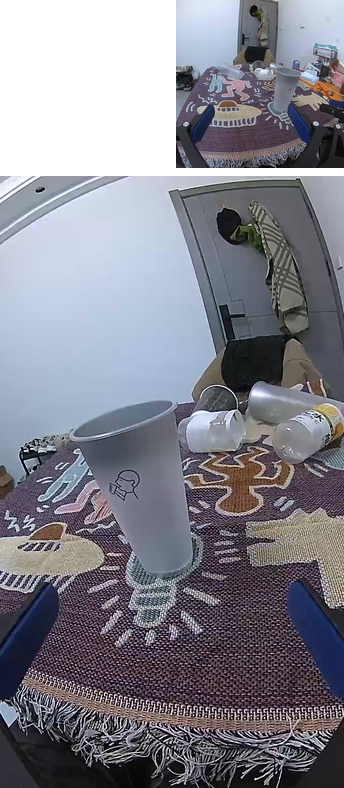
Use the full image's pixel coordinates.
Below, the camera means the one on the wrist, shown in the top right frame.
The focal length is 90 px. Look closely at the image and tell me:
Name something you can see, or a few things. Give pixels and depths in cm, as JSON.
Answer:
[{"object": "tall frosted grey cup", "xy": [285, 90], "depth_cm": 27.5}, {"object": "patterned woven cloth", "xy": [236, 129], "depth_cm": 23.6}]

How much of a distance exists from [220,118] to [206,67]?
184.8cm

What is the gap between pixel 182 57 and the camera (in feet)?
4.599

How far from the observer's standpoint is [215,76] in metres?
0.558

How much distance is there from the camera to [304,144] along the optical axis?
196 millimetres

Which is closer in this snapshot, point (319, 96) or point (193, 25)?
point (319, 96)

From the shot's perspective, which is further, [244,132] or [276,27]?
[276,27]

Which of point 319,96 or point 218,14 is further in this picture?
point 218,14

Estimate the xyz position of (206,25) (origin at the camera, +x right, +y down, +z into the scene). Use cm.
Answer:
(-106.4, -118.9, 132.3)

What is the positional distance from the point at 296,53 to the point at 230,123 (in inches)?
59.10

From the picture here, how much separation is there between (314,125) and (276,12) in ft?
7.671

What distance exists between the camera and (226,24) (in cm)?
147.6

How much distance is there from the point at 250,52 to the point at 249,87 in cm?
84.3

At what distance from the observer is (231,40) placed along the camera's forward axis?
166.9cm

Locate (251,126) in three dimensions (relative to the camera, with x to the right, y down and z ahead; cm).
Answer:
(-2.4, 13.0, 25.6)

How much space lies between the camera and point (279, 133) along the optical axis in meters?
0.240

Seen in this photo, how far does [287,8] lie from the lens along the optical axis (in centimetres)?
131.7

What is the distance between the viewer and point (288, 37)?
1530 millimetres
